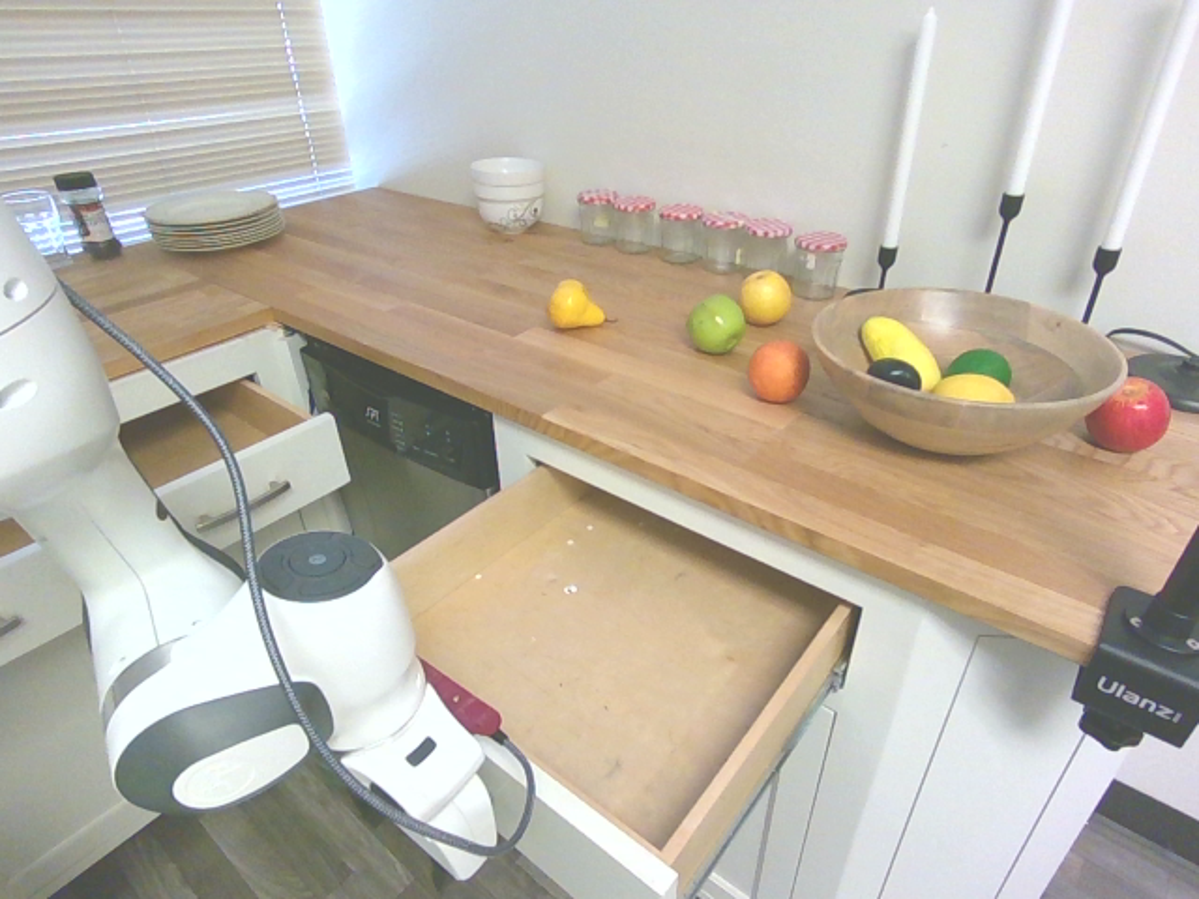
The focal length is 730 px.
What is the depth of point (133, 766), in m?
0.383
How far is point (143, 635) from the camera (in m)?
0.433
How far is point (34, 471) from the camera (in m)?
0.287
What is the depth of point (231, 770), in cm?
40.2
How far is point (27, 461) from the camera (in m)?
0.283
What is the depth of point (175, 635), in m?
0.431
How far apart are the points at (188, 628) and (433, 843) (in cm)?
20.9
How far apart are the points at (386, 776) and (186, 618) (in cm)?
16.1
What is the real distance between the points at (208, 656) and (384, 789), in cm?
14.6
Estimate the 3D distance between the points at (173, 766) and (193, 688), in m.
0.039
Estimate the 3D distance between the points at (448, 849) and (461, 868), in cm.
2.6
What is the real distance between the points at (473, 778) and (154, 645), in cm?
22.2
